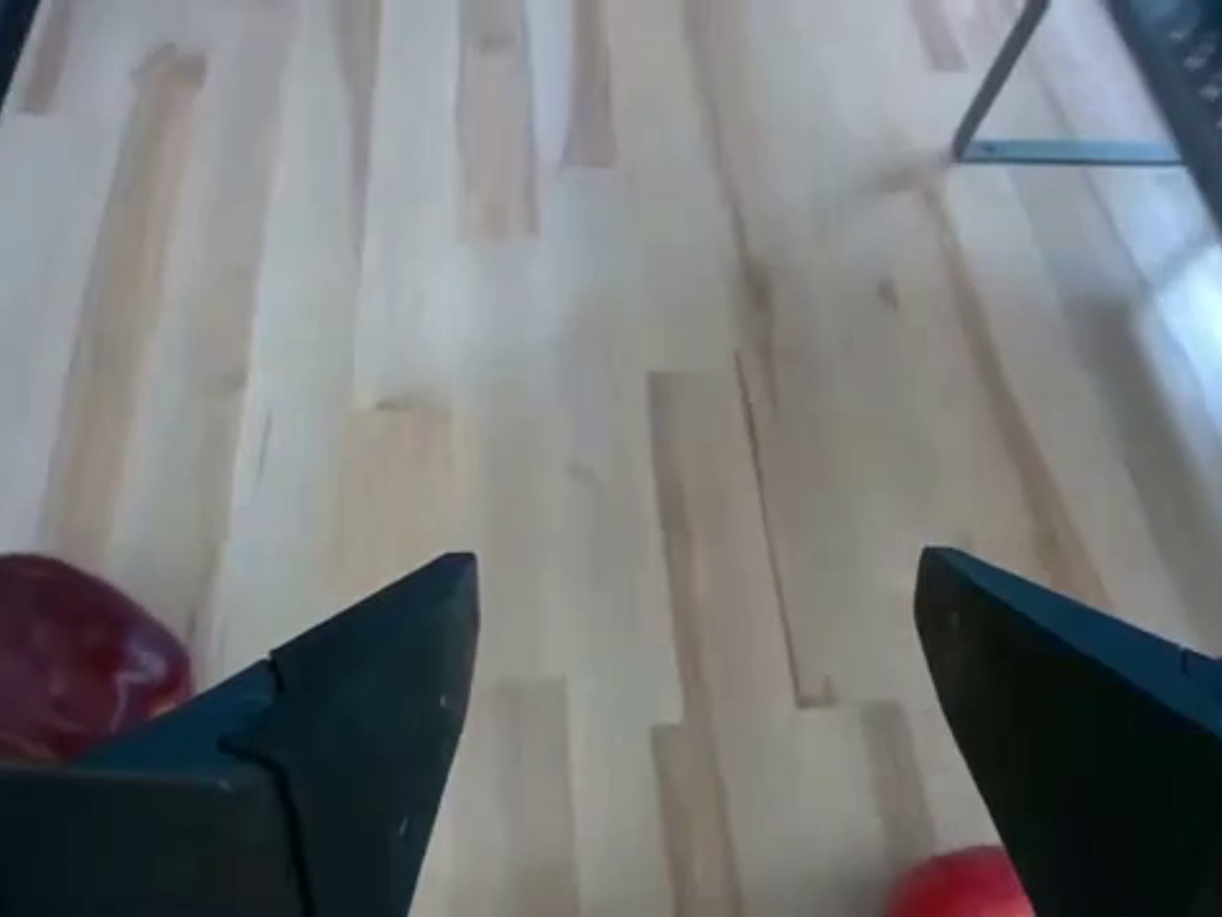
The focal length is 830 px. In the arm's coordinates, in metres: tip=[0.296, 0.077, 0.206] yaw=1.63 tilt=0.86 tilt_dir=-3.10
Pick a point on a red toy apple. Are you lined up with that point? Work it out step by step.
Red toy apple: at (963, 882)
Spot straight below the gripper: (654, 793)
Gap right in the picture ≈ 0.087 m
Gap up in the picture ≈ -0.030 m
Picture right, in the arm's axes = (cos(yaw), sin(yaw)) = (cos(1.63), sin(1.63)) = (-0.059, 0.998)
Picture up, in the arm's axes = (-sin(yaw), cos(yaw)) = (-0.998, -0.059)
Move = gap right * picture right + gap up * picture up = 0.087 * (-0.059, 0.998) + (-0.030) * (-0.998, -0.059) = (0.025, 0.089) m
New position = tip + move = (0.296, 0.077) + (0.025, 0.089) = (0.321, 0.166) m
Length of the move = sqrt(0.025^2 + 0.089^2) = 0.092 m
Lined up (within 0.02 m)? 0.092 >= 0.02, so no
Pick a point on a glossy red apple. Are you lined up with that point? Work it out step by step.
Glossy red apple: at (29, 663)
Spot straight below the gripper: (654, 793)
Gap right in the picture ≈ -0.193 m
Gap up in the picture ≈ 0.025 m
Picture right, in the arm's axes = (cos(yaw), sin(yaw)) = (cos(1.63), sin(1.63)) = (-0.059, 0.998)
Picture up, in the arm's axes = (-sin(yaw), cos(yaw)) = (-0.998, -0.059)
Move = gap right * picture right + gap up * picture up = -0.193 * (-0.059, 0.998) + 0.025 * (-0.998, -0.059) = (-0.014, -0.194) m
New position = tip + move = (0.296, 0.077) + (-0.014, -0.194) = (0.282, -0.117) m
Length of the move = sqrt((-0.014)^2 + (-0.194)^2) = 0.195 m
Lined up (within 0.02 m)? 0.195 >= 0.02, so no
